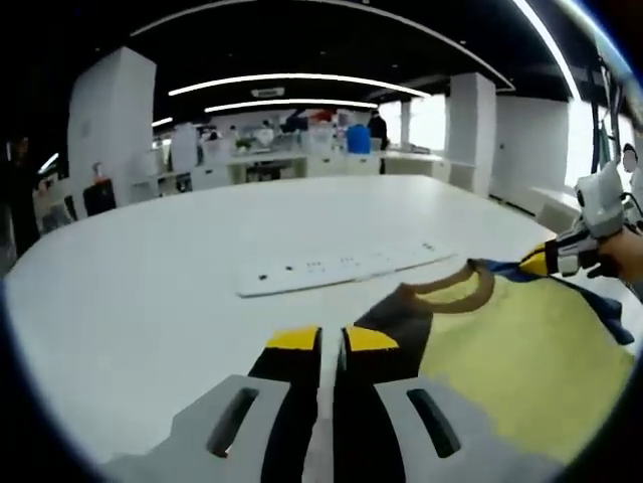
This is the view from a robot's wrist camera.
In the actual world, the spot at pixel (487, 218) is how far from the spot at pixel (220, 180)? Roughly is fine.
~2086 mm.
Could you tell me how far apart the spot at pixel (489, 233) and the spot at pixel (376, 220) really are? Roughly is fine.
~235 mm.
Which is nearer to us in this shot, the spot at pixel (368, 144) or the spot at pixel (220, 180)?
The spot at pixel (220, 180).
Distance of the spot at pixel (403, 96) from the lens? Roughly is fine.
~4627 mm.
